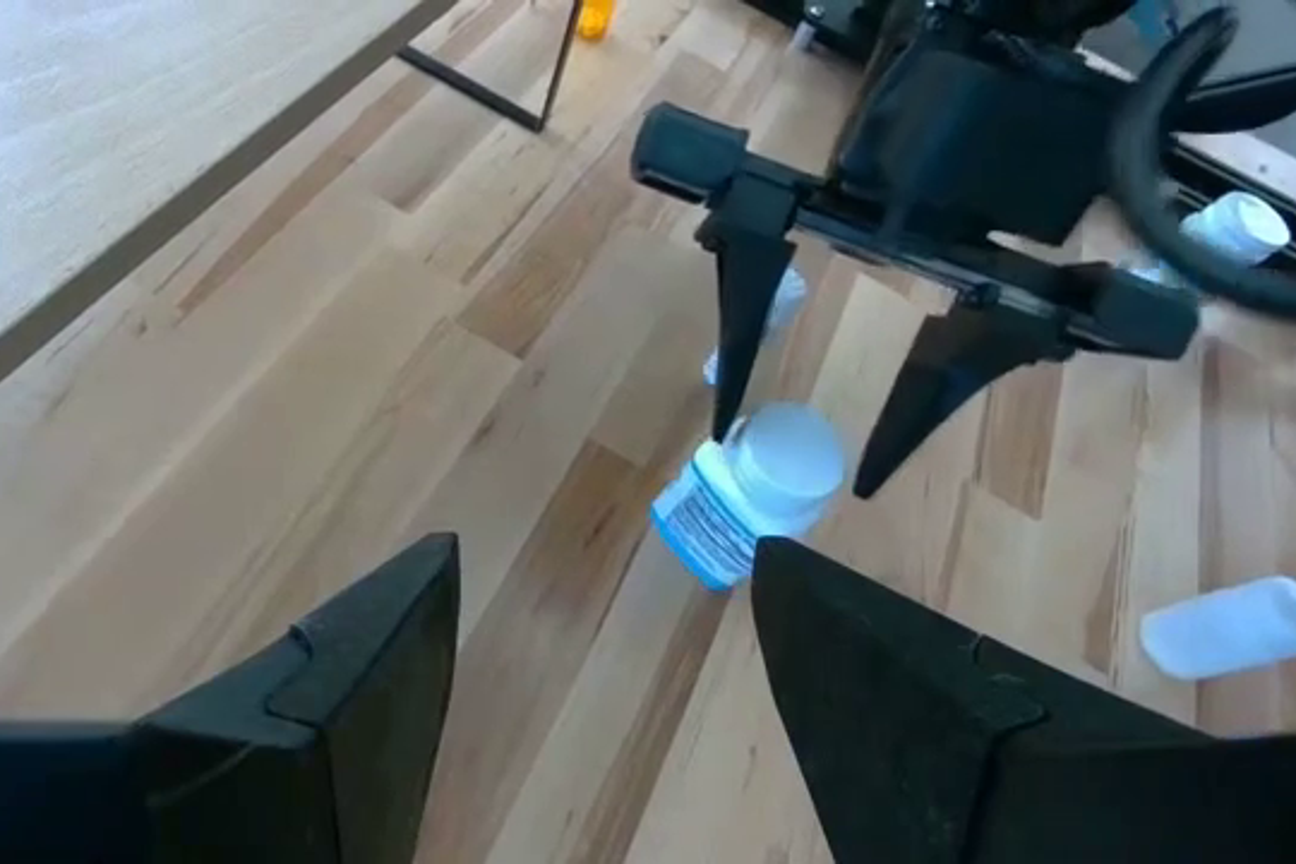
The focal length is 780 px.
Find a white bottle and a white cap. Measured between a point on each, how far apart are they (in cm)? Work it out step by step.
White bottle: at (1242, 627), depth ≈ 33.3 cm
White cap: at (781, 447), depth ≈ 28.0 cm
Gap across the image ≈ 23.1 cm
Depth gap = 33.3 - 28.0 = 5.3 cm
Total distance = sqrt(gap across the image^2 + depth gap^2) = sqrt(23.1^2 + 5.3^2) = 23.7 cm
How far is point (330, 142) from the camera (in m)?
0.411
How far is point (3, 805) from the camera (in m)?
0.034
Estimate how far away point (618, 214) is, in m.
0.435
